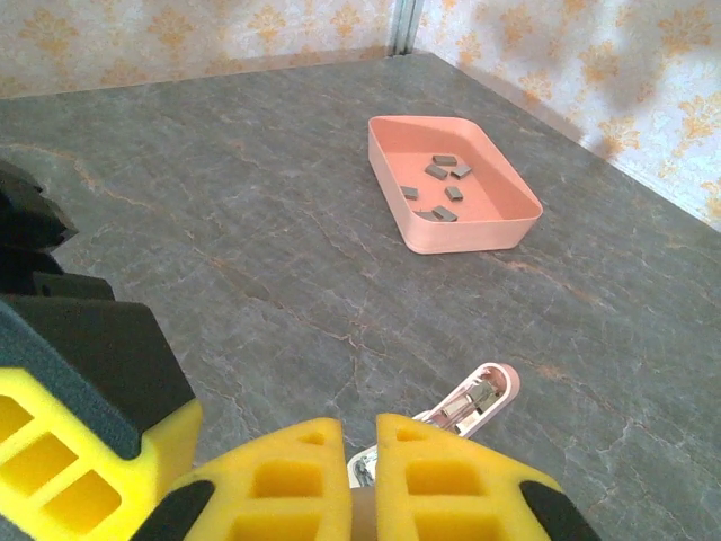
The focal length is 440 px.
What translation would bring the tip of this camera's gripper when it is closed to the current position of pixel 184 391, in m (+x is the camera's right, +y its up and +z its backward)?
(-0.046, 0.003, -0.018)

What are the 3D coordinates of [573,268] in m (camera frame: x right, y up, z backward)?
(0.199, -0.002, -0.417)

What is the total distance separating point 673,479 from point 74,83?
0.754 meters

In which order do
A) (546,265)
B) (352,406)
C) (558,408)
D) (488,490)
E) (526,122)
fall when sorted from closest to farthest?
(488,490), (352,406), (558,408), (546,265), (526,122)

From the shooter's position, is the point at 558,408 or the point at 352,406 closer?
the point at 352,406

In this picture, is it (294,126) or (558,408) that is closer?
(558,408)

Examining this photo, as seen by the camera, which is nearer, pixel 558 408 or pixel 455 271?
pixel 558 408

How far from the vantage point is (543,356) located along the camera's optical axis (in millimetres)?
338

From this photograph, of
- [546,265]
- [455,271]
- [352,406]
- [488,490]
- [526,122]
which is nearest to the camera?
[488,490]

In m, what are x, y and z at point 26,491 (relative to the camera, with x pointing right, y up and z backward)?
(-0.060, -0.040, -0.078)

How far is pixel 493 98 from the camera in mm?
675

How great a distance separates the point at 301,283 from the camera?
35.3 centimetres

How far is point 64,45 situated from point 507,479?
0.693m

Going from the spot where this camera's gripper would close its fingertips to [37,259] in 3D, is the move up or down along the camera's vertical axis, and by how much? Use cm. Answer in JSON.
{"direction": "up", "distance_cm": 3.7}

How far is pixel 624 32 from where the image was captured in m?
0.523

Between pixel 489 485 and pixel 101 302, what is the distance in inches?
3.64

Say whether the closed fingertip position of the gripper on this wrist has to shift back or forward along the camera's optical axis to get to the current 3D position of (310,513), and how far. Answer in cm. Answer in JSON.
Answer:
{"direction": "back", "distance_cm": 3.6}

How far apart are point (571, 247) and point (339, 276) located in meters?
0.242

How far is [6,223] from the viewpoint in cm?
9.3

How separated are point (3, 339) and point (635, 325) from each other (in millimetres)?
425

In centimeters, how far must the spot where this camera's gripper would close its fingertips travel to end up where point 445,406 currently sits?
17.8

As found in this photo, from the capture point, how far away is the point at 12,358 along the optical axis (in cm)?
7.3

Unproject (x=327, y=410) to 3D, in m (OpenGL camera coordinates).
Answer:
(-0.024, -0.092, -0.281)

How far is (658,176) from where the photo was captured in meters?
0.541

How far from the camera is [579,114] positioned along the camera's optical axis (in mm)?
599

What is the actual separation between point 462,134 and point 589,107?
21.1 centimetres

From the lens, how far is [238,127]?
504 mm
